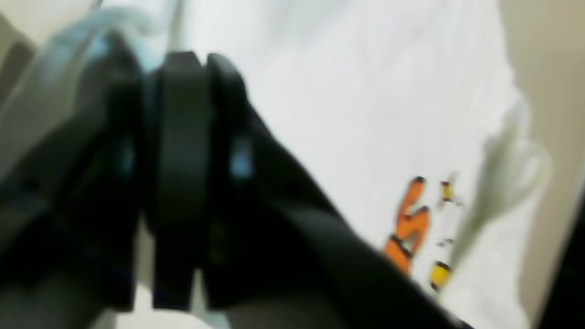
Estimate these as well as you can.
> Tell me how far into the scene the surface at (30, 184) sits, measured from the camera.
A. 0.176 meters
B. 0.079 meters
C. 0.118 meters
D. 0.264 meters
B
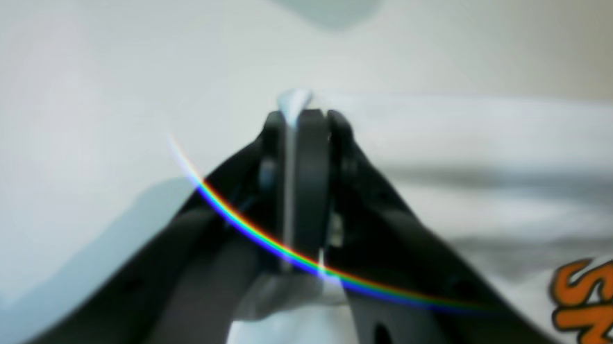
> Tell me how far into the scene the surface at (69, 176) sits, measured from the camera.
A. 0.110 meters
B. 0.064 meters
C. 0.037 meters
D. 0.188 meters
D
